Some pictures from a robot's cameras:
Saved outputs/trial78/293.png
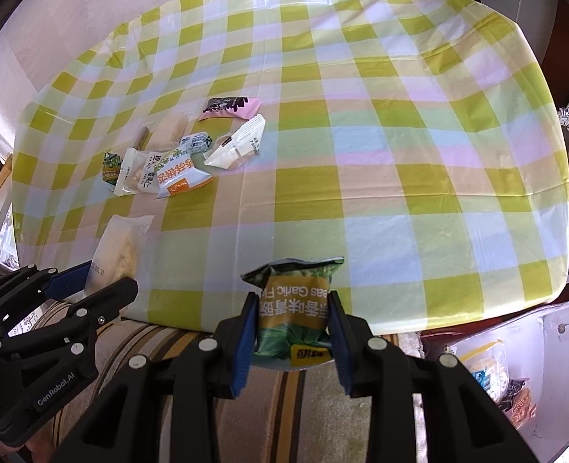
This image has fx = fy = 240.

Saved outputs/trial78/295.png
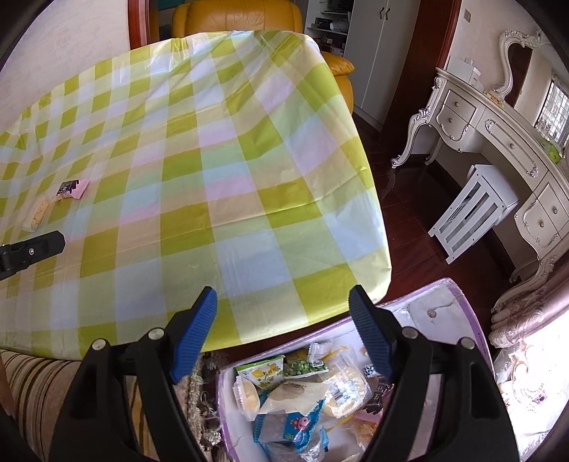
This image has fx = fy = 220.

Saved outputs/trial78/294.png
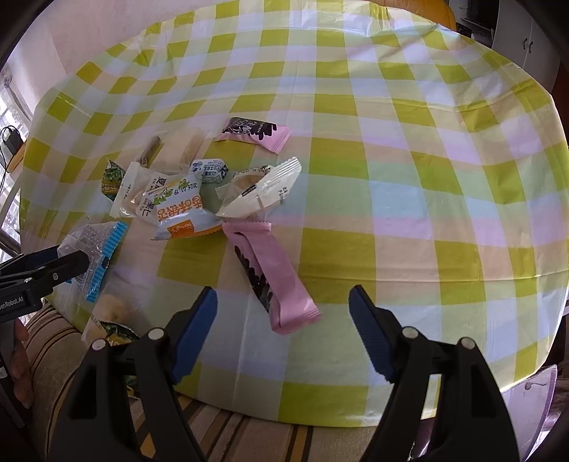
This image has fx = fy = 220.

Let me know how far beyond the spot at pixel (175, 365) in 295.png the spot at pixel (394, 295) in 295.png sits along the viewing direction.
76.7 cm.
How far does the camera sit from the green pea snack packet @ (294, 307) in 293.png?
10.6 cm from the camera.
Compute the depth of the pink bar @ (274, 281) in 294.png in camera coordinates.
12.5 cm, roughly.
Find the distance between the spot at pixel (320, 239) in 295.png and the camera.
Depth: 21.5 cm.
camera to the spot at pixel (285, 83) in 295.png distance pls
25.0 cm.
